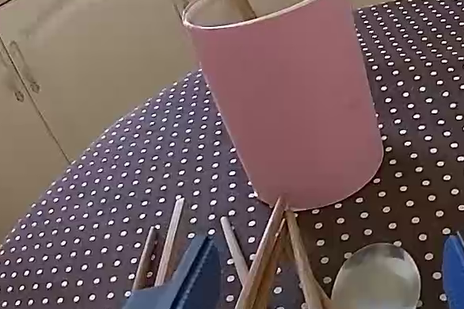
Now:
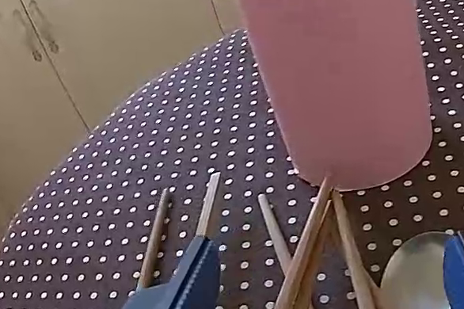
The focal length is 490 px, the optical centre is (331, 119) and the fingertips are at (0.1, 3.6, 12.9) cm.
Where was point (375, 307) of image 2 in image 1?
out of view
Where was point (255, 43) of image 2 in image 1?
[208, 77]
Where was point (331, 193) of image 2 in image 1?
[285, 213]
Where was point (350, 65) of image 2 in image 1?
[291, 92]
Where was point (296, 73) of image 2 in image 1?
[247, 102]
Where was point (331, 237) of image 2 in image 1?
[285, 253]
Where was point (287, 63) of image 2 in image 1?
[238, 94]
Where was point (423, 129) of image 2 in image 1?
[372, 149]
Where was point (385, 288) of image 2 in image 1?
[335, 299]
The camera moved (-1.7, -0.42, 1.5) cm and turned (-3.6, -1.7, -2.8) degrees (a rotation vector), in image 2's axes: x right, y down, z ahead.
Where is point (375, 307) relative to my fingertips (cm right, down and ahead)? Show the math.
In image 1: out of view, so can't triangulate
Depth by eye ≈ 17.7 cm
Right of the camera ≈ 1.7 cm
Down from the camera ≈ 7.2 cm
Offset = (right, down, depth) - fingertips = (1.7, 7.2, 17.7) - (0.1, 3.6, 12.9) = (1.6, 3.6, 4.8) cm
Between the fingers? no
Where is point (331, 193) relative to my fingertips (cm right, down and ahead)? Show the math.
In image 1: (285, 213)
Lens distortion: small
With the camera's turn undone = (285, 213) rotated by (3.6, 1.7, 2.8) degrees = (296, 179)
Shift in x = 296 - 331 = -35 px
Pixels from centre = 296 - 331 = -35 px
Depth = (focal length · move right - pixels from centre · move ahead) / shift = (490 · (-1.7) - (-35) · 1.5) / (-35) = (-833 - (-52.5)) / (-35) = -780.5 / (-35) = 22.3 cm
Right of the camera = (x - centre x) · depth / focal length = (331 - 331) · 22.3 / 490 = 0.0 cm
Down from the camera = (y - centre y) · depth / focal length = (193 - 119) · 22.3 / 490 = 3.4 cm
Offset = (right, down, depth) - fingertips = (0.0, 3.4, 22.3) - (0.1, 3.6, 12.9) = (-0.1, -0.2, 9.4) cm
Between the fingers? no
